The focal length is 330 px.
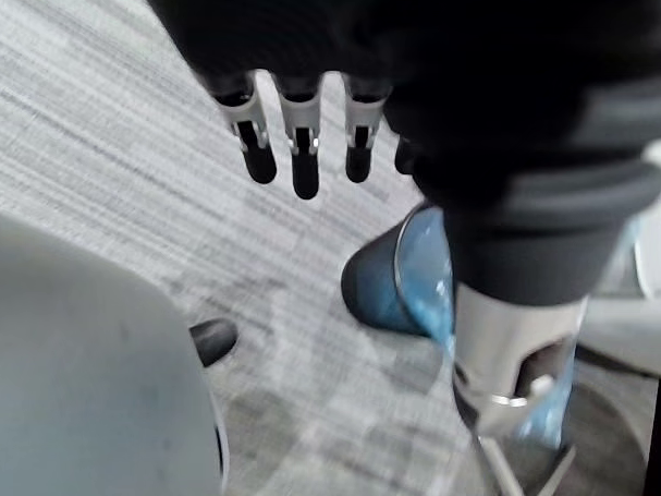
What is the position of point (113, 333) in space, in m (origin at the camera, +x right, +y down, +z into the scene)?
(-0.114, 0.045, 0.177)

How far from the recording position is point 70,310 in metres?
0.16

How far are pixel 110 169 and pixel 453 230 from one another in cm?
63.6

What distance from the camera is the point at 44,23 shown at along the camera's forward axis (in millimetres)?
566

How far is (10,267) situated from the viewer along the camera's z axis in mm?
155

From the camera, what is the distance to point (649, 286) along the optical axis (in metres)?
0.49

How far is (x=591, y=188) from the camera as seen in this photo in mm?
46

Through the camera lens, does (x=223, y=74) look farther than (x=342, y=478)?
No

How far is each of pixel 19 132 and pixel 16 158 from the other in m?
0.04

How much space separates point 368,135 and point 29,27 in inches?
28.77

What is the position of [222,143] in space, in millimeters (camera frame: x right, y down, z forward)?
(-200, -195, 623)

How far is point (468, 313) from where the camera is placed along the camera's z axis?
0.231ft

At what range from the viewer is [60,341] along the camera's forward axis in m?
0.15

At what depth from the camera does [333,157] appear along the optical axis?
27.57 inches

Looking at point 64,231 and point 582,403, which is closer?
point 64,231

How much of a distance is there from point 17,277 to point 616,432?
1187mm

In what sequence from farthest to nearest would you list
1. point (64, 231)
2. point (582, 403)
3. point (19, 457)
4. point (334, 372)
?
point (582, 403) → point (334, 372) → point (64, 231) → point (19, 457)
